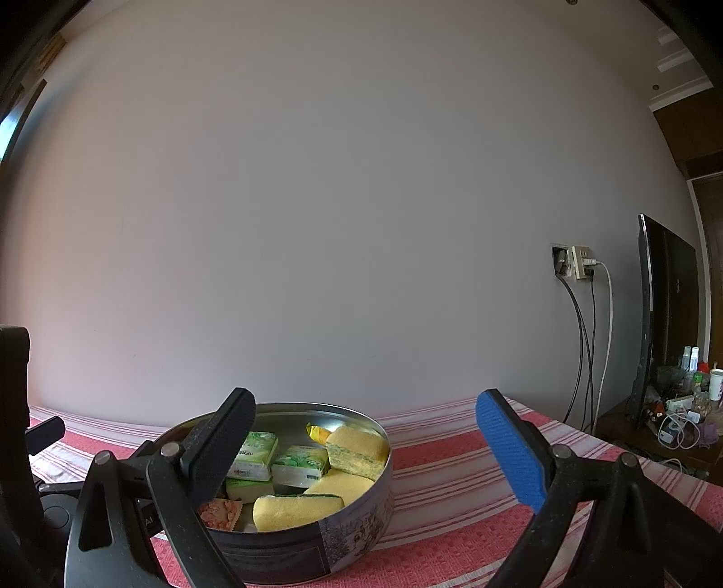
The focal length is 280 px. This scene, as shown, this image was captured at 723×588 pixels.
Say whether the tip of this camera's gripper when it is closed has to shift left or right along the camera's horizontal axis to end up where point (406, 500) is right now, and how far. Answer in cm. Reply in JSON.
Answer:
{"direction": "right", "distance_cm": 4.0}

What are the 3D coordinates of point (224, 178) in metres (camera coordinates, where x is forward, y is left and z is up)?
(0.348, 0.203, 0.198)

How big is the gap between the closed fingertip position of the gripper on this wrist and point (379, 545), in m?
0.134

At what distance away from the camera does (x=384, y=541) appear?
153 millimetres

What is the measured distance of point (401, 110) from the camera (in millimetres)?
375

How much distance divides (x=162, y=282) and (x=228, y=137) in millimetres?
248

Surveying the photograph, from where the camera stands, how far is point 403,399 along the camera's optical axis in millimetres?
404

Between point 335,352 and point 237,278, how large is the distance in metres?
0.173

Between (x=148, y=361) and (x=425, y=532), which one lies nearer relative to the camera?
(x=425, y=532)

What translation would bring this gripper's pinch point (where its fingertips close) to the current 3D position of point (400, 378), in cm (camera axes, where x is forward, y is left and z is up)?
(27.2, -5.7, -6.3)

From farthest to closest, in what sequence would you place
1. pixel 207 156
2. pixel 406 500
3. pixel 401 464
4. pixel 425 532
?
pixel 207 156 → pixel 401 464 → pixel 406 500 → pixel 425 532

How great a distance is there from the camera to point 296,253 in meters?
0.371

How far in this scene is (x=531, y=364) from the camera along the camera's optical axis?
440mm

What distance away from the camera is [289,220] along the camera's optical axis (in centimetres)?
36.6

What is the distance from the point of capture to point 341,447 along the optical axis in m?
0.187

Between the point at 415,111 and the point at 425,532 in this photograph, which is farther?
the point at 415,111

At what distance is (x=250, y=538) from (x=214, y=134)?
1.638 ft

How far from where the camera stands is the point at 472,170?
397mm

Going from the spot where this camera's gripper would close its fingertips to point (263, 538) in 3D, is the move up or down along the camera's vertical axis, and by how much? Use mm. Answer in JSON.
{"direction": "down", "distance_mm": 74}

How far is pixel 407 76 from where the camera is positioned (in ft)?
1.221

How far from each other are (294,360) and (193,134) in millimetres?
412

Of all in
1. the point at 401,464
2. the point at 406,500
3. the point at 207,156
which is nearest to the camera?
the point at 406,500

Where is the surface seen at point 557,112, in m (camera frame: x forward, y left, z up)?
(0.420, -0.480, 0.484)

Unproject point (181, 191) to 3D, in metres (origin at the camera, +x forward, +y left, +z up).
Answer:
(0.340, 0.279, 0.186)

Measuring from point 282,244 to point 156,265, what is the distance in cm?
21.0

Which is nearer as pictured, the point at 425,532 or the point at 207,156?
the point at 425,532

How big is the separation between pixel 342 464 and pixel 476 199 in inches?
16.37
